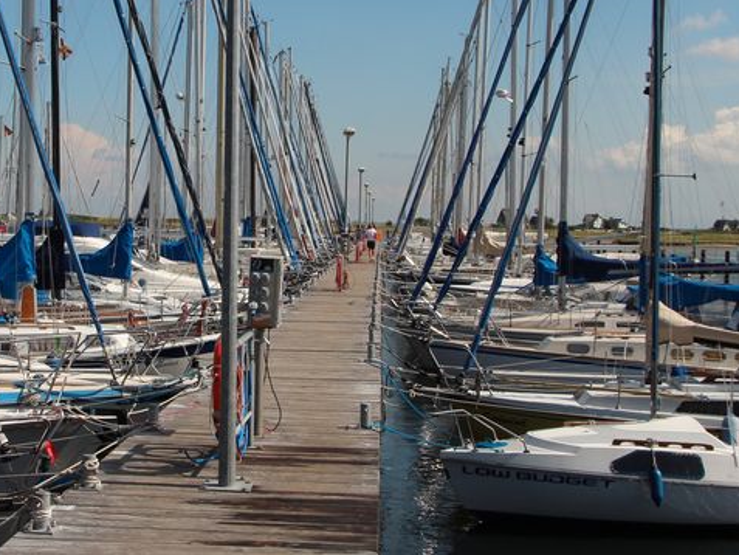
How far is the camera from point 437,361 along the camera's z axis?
92.8ft

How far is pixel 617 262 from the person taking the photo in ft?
118

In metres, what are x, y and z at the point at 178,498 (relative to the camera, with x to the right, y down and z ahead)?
(-1.68, 1.94, 10.49)

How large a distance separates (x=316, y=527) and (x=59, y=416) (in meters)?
4.72

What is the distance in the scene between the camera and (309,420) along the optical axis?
1466 centimetres

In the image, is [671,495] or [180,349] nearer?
[671,495]

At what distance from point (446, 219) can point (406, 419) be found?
5143mm

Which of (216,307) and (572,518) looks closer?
(572,518)

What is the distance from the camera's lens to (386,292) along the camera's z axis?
3976 cm

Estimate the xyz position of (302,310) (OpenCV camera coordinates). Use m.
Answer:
(-1.75, 0.87, 31.09)

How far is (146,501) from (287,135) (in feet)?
144

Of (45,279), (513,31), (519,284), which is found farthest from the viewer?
(519,284)

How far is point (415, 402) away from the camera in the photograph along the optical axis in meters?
29.8

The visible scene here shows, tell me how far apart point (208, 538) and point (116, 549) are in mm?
758

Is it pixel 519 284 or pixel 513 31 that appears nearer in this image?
pixel 513 31

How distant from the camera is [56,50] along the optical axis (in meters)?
26.4

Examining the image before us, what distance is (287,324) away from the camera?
27.4 metres

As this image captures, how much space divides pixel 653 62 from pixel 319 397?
27.0 feet

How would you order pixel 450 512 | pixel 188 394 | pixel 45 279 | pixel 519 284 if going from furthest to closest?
pixel 519 284
pixel 45 279
pixel 450 512
pixel 188 394

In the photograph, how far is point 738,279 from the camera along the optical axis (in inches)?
3097

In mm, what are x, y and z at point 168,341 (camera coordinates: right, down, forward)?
(-3895, 1251, 22850)

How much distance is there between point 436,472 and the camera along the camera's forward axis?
75.2 feet

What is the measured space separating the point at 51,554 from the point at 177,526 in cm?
120
